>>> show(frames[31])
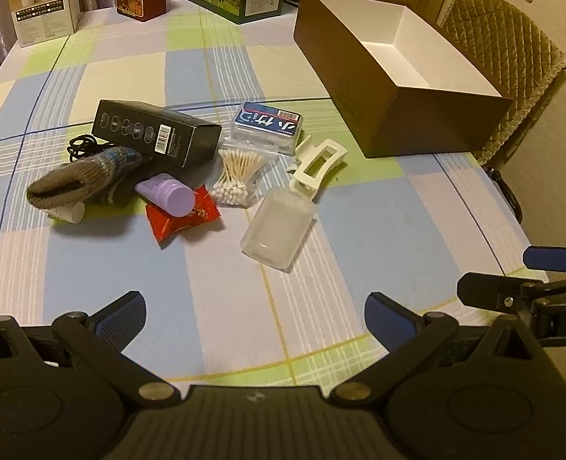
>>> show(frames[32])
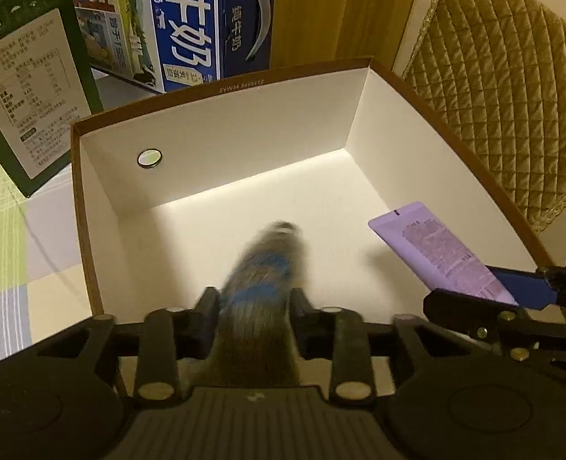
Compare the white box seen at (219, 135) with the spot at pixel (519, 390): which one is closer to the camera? the spot at pixel (519, 390)
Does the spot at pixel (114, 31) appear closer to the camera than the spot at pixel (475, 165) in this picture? no
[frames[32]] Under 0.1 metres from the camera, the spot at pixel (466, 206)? no
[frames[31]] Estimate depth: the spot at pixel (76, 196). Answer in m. 0.249 metres
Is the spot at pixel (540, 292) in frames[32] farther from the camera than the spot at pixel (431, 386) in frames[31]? yes
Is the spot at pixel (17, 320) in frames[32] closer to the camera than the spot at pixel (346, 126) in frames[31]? yes
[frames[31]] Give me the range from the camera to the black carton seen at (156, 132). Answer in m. 0.312 metres
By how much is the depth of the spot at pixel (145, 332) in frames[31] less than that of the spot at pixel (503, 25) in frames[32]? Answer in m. 0.122 metres
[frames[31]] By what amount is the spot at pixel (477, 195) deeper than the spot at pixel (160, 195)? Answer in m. 0.154 metres
